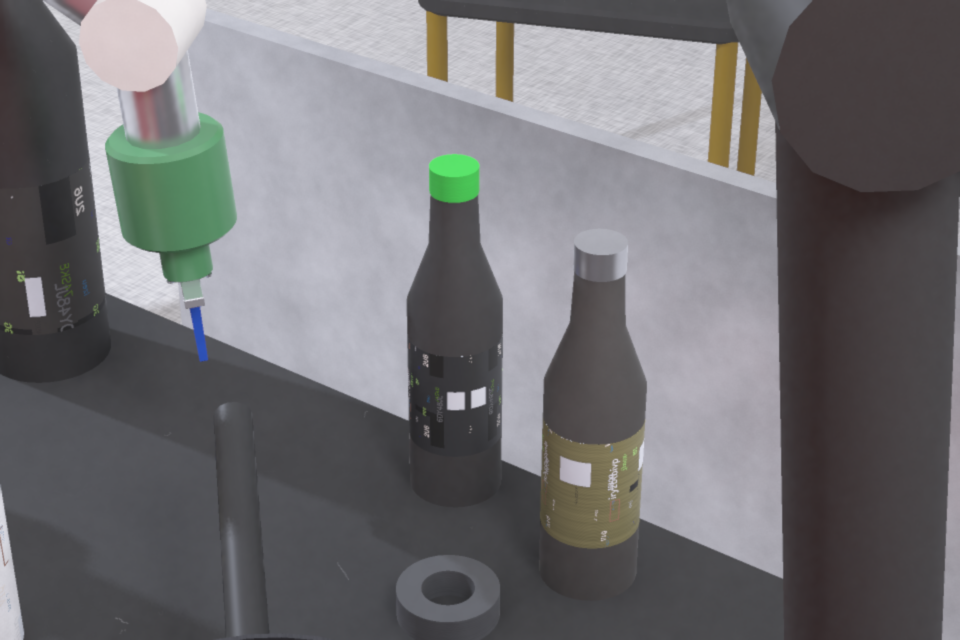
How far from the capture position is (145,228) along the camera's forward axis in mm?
1140

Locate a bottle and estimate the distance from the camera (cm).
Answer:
(593, 433), 108.5 cm

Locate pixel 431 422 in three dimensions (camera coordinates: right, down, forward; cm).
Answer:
(-3.0, 6.4, 119.8)

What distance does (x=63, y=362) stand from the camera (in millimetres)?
1347

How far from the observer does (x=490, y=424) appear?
1206 mm

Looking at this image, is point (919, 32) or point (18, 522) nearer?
point (919, 32)

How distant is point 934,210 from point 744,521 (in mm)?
937

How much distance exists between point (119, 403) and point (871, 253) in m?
0.89

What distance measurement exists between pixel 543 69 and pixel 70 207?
214.3 centimetres

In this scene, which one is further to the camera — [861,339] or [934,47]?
[861,339]

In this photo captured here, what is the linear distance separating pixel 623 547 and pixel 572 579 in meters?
0.04

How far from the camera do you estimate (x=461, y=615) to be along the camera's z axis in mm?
1108

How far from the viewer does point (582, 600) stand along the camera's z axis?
1.15 m

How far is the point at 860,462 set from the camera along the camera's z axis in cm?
55.9

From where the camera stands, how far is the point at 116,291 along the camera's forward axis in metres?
2.71

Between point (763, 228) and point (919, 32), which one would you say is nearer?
point (919, 32)

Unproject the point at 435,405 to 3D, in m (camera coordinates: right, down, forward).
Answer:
(-0.028, 0.053, 1.190)

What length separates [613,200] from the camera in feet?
4.52
